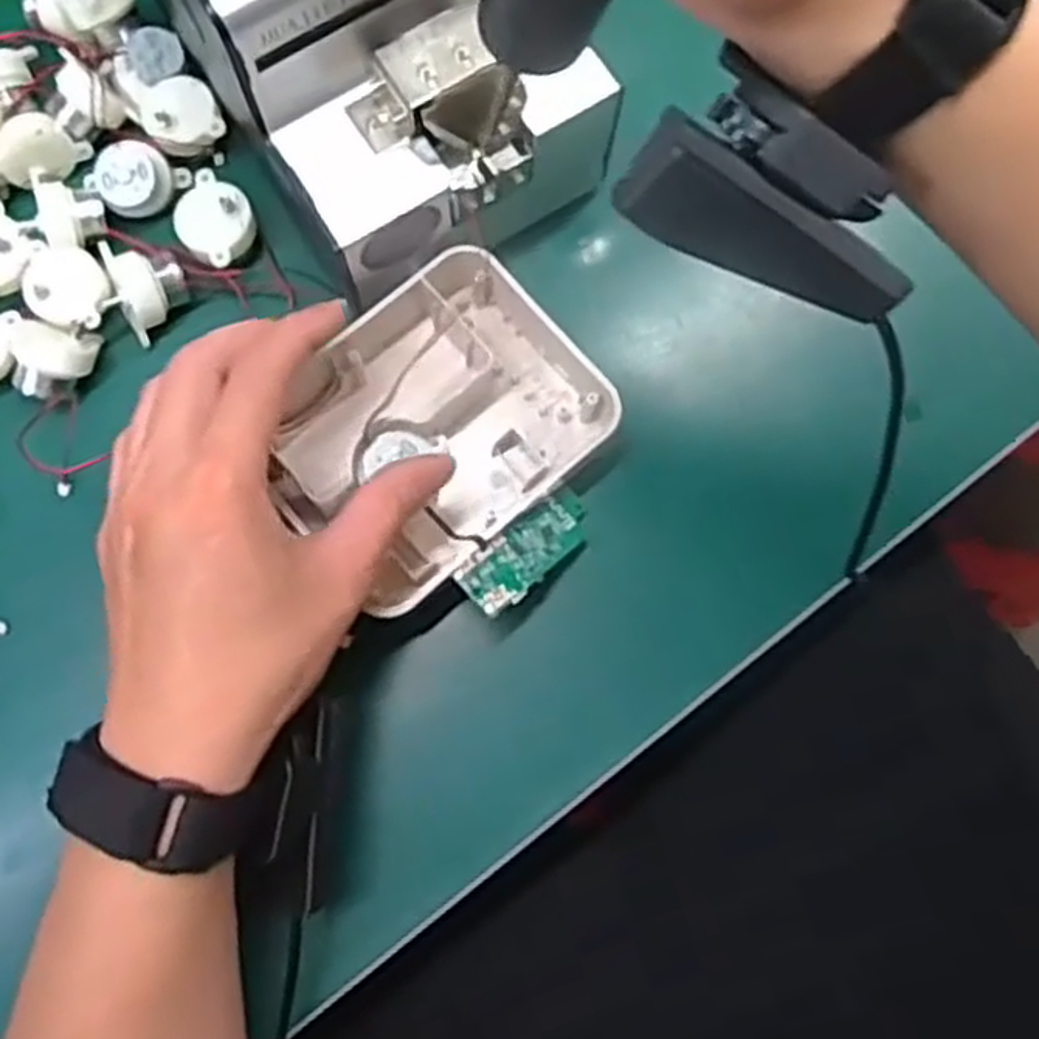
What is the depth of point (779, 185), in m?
0.239
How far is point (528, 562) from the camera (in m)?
0.397
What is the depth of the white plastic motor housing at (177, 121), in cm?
44.9
